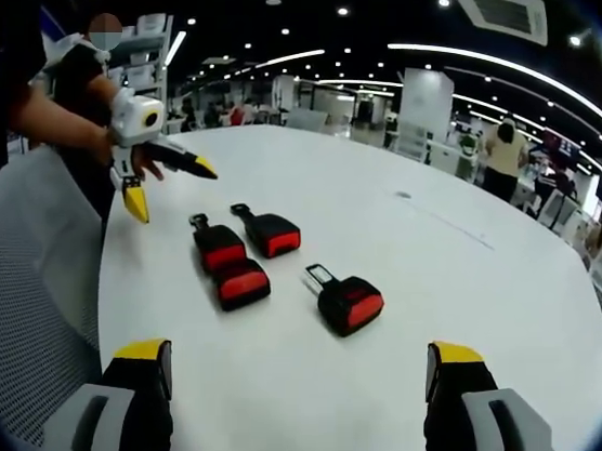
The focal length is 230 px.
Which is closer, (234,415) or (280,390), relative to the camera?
(234,415)

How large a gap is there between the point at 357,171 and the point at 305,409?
66.4 cm

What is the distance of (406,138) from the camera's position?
2723 mm

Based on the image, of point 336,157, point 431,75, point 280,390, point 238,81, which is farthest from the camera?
point 238,81

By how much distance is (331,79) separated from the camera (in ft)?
17.639

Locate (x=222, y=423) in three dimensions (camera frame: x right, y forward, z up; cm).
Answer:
(-5.5, 11.1, -14.1)

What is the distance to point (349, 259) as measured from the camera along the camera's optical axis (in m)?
0.297

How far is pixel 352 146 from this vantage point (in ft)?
3.723

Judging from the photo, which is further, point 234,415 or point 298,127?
point 298,127

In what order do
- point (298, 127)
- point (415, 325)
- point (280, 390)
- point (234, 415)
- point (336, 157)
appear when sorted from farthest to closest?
point (298, 127) > point (336, 157) > point (415, 325) > point (280, 390) > point (234, 415)

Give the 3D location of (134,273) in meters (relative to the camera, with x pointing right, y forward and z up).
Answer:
(-0.208, 0.230, -0.058)

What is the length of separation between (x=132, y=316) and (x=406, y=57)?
5.929 m

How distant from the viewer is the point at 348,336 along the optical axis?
0.193m

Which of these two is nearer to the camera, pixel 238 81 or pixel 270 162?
pixel 270 162

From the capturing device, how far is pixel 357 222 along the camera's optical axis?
39.1 cm

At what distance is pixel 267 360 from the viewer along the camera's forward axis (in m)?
0.166

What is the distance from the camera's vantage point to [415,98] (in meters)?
3.924

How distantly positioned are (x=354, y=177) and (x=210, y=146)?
666mm

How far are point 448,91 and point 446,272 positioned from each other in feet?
16.855

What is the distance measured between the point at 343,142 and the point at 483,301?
1.168 m

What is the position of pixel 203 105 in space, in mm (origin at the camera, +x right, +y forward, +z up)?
(-2471, 4946, 3119)

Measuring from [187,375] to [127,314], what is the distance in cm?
10.2

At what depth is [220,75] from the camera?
16.603 feet
